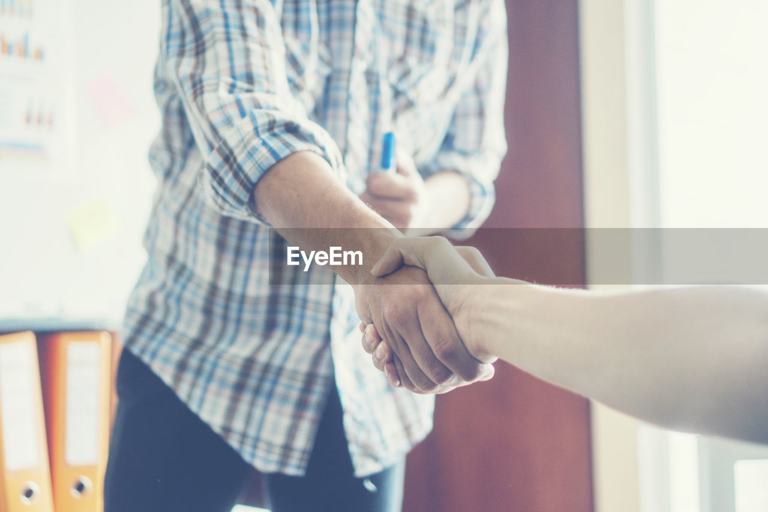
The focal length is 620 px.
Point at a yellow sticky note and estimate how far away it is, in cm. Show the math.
Position in the image: (91, 223)
Edge pixels: (72, 238), (111, 208)
Apparent span = √((111 - 72)² + (238 - 208)²) = 49 px
Physical span ≈ 8.4 cm
Distance from the camera = focal length · physical span / apparent span = 620 · 8.4 / 49 = 106.3 cm
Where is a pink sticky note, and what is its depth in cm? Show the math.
Position in the image: (110, 100)
Edge pixels: (98, 77), (121, 122)
Apparent span = √((121 - 98)² + (122 - 77)²) = 51 px
Physical span ≈ 8.9 cm
Distance from the camera = focal length · physical span / apparent span = 620 · 8.9 / 51 = 108.2 cm
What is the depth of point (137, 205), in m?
1.099
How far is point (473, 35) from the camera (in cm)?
70.7
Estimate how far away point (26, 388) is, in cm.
80.5
